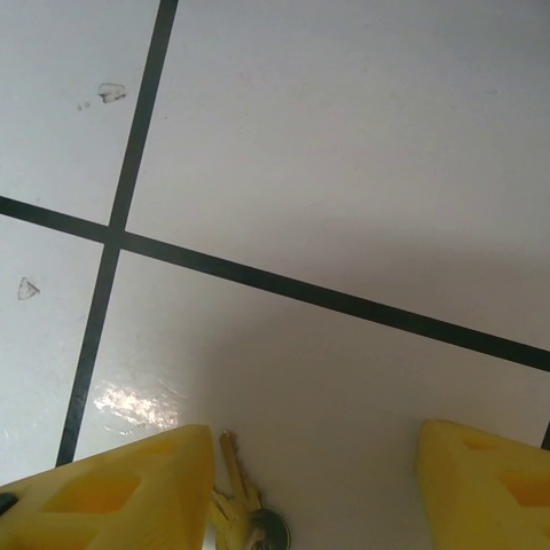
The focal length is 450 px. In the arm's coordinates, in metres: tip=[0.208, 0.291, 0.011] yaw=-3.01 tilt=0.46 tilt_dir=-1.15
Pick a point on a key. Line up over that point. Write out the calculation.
Key: pixel (237, 494)
Spot straight below the gripper: (318, 441)
Offset right in the picture ≈ -0.018 m
Offset up in the picture ≈ -0.012 m
Picture right, in the arm's axes = (cos(yaw), sin(yaw)) = (cos(-3.01), sin(-3.01)) = (-0.991, -0.131)
Picture up, in the arm's axes = (-sin(yaw), cos(yaw)) = (0.131, -0.991)
Move = offset right * picture right + offset up * picture up = -0.018 * (-0.991, -0.131) + (-0.012) * (0.131, -0.991) = (0.016, 0.014) m
New position = tip + move = (0.208, 0.291) + (0.016, 0.014) = (0.224, 0.305) m
Distance to move = sqrt(0.016^2 + 0.014^2) = 0.021 m
Already lined up (within 0.02 m)? 0.021 >= 0.02, so no
